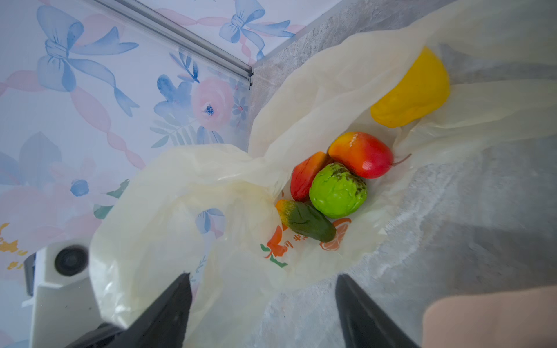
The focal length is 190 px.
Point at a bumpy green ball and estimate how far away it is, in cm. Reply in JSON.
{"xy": [339, 189], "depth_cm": 24.3}
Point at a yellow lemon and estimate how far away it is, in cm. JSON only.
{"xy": [420, 93], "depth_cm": 19.7}
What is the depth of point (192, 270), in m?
0.141
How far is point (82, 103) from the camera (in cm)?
38.0
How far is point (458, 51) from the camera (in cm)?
21.9
